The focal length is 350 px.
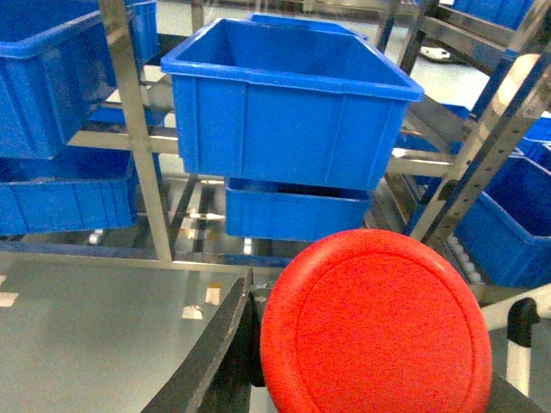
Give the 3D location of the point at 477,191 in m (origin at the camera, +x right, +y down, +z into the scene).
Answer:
(0.472, -0.055, 0.840)

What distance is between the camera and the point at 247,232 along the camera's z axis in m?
1.045

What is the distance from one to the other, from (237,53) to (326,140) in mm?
501

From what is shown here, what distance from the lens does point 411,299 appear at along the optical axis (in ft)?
0.210

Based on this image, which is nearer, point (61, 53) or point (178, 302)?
point (61, 53)

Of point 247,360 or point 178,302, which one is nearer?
point 247,360

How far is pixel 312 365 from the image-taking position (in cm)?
6.2

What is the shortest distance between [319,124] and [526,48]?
401 millimetres

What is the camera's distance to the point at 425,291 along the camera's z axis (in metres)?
0.065

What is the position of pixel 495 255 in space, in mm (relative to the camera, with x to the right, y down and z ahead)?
(556, 108, 904)

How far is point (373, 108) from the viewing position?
486 mm

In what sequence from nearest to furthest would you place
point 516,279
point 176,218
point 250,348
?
1. point 250,348
2. point 516,279
3. point 176,218

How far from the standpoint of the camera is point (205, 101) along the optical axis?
47.8 cm

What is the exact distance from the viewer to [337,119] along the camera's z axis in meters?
0.494

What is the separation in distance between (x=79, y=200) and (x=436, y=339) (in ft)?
3.484

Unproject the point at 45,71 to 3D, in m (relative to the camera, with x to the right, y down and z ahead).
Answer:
(-0.346, -0.208, 0.505)

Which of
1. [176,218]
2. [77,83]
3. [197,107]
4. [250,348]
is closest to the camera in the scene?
[250,348]

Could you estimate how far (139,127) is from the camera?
2.120ft

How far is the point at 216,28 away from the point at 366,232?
2.665 feet

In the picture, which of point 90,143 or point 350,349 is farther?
point 90,143

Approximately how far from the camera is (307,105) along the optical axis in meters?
0.481

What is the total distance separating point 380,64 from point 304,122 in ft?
0.790

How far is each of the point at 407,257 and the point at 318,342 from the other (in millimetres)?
23
